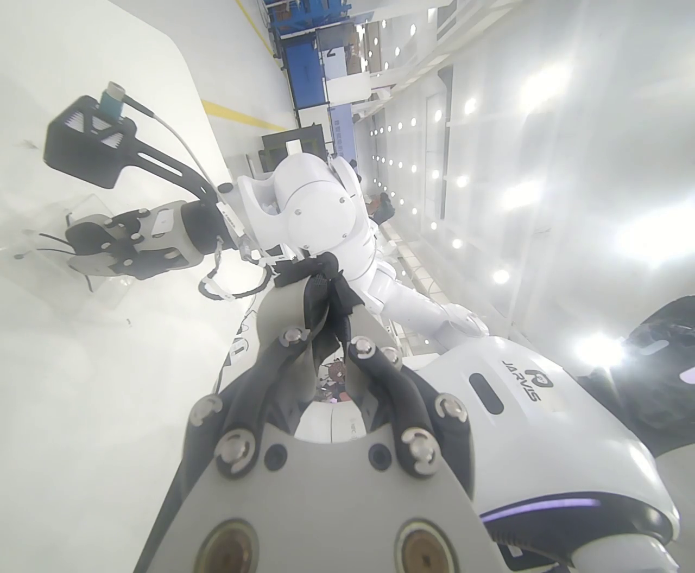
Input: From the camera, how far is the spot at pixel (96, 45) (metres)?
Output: 0.34 m
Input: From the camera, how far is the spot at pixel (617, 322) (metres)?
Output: 3.56 m
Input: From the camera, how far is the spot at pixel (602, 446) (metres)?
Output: 0.31 m
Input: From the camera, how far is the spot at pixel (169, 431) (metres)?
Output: 0.35 m
